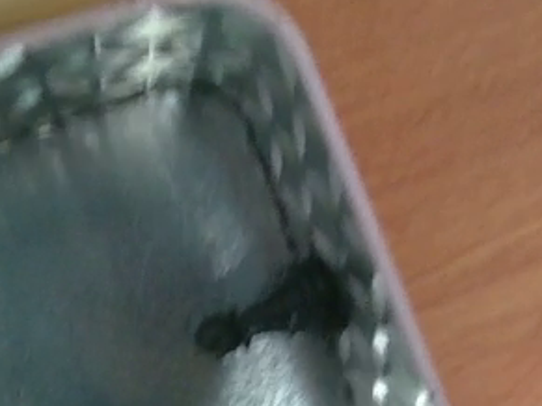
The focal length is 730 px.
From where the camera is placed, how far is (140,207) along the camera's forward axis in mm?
137

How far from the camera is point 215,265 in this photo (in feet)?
0.45

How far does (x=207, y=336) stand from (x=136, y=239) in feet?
0.07

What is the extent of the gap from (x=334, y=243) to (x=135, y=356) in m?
0.05

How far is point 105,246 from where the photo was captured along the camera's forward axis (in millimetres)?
135

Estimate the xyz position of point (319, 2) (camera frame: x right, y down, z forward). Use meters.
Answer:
(0.009, -0.040, 0.150)

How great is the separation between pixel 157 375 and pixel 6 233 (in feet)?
0.13

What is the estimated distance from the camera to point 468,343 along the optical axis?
0.481 ft

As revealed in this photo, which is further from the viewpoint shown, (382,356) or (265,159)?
(265,159)

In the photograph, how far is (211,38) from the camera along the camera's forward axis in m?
0.11

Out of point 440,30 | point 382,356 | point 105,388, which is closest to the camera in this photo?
point 382,356

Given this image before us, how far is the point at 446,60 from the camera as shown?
15.4 cm

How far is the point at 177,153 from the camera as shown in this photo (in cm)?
13.9

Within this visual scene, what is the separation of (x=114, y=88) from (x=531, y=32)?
8.8cm

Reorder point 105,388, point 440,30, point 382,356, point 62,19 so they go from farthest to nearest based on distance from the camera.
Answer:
1. point 440,30
2. point 105,388
3. point 382,356
4. point 62,19

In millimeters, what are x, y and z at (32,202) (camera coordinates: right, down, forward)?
(-45, 0, 133)

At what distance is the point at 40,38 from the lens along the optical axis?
9.0 centimetres

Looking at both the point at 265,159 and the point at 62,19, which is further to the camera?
the point at 265,159

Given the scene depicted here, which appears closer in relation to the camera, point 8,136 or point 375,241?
point 375,241

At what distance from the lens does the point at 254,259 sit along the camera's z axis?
139 millimetres

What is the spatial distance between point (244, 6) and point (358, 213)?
30mm

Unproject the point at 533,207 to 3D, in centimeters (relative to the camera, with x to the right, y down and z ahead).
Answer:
(5.3, 0.1, 15.3)
